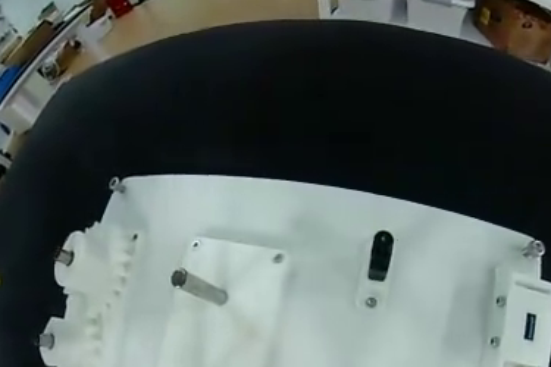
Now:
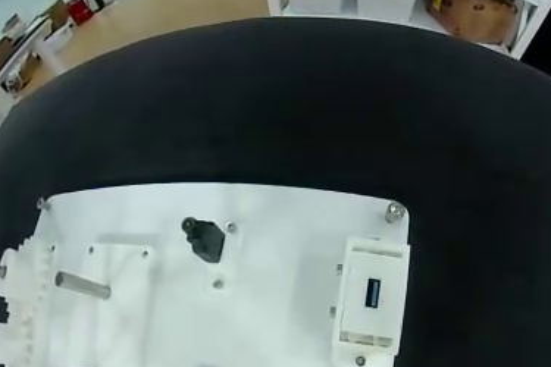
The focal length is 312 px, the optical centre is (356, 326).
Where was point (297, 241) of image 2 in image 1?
[450, 267]
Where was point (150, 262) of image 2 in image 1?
[284, 268]
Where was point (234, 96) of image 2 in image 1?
[356, 100]
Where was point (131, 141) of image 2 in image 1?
[234, 130]
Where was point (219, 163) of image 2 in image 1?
[353, 171]
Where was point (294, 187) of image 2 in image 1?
[438, 209]
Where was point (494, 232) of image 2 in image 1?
out of view
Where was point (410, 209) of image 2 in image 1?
[540, 246]
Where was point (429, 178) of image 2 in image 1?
out of view
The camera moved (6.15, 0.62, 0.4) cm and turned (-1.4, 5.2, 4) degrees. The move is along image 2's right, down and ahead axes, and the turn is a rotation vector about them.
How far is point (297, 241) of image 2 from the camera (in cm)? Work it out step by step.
In image 1: (450, 267)
Lens distortion: small
Without the rotation = (450, 267) rotated by (1.4, -5.2, -4) degrees = (416, 255)
Shift in x = 416 - 297 = 119 px
Pixels from centre = 416 - 356 = 60 px
Depth = (focal length * move right - pixels from centre * move ahead) / shift = (312 * 6.15 - 60 * 0.4) / 119 = (1918.8 - 24) / 119 = 1894.8 / 119 = 15.9 cm
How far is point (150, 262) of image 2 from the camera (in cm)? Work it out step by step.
In image 1: (284, 268)
Lens distortion: too large to triangulate
Estimated depth ~ 14.3 cm
